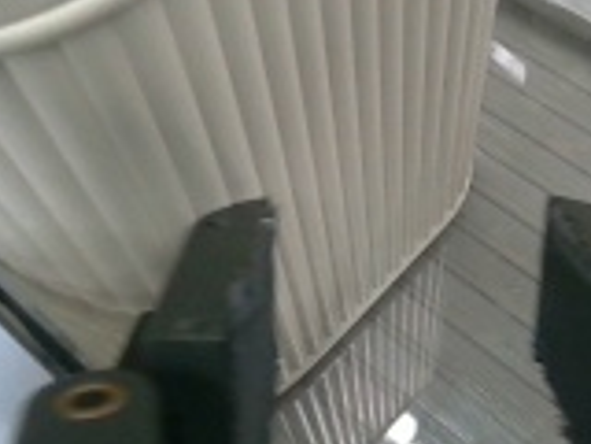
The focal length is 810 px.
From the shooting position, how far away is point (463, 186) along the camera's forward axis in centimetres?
17.7

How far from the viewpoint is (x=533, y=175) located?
0.19 m

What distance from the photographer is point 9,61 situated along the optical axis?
0.230 feet

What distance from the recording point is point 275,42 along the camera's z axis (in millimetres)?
93

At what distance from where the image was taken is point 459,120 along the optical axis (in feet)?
0.49

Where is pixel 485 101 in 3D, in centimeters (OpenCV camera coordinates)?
(4.8, -3.0, 20.0)

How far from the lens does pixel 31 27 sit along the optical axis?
6.7 centimetres

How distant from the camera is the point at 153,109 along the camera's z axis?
0.08 metres

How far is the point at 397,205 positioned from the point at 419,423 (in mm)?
47

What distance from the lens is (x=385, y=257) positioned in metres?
0.16

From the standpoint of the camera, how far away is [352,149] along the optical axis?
0.12m

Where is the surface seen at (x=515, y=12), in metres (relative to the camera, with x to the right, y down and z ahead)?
(0.059, -0.056, 0.212)

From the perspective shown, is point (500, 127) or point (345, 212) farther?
point (500, 127)

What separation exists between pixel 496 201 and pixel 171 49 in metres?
0.12

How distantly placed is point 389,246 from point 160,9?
0.09 metres

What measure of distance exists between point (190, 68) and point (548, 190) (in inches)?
4.91

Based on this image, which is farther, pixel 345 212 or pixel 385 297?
pixel 385 297

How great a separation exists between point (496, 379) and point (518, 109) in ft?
0.23

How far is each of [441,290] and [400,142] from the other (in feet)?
0.18

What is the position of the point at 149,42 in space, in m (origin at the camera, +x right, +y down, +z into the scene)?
(-0.014, -0.017, 0.077)
